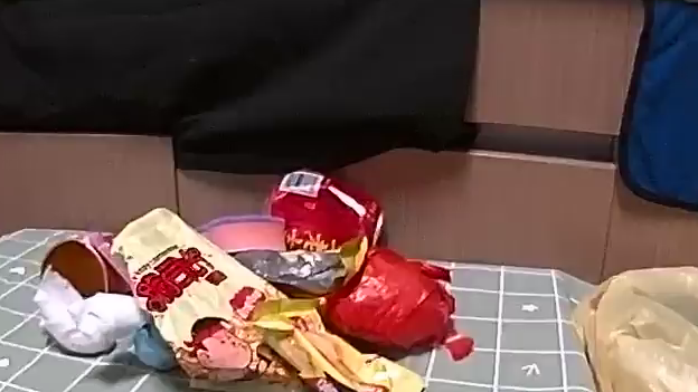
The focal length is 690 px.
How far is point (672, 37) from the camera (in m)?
0.506
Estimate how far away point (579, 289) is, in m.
0.597
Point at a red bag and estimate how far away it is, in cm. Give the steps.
Position in the image: (399, 300)
Endpoints: (390, 349), (420, 263)
Apparent span = sqrt((420 - 390)^2 + (349 - 263)^2) = 91 px
True span ≈ 6.7 cm
Depth = focal length * true span / apparent span = 690 * 6.7 / 91 = 50.8 cm
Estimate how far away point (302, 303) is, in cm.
47.1
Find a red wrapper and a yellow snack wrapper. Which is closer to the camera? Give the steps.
Red wrapper: at (324, 216), depth ≈ 63.0 cm
Yellow snack wrapper: at (225, 321), depth ≈ 43.6 cm
Depths: 43.6 < 63.0
Closer: yellow snack wrapper
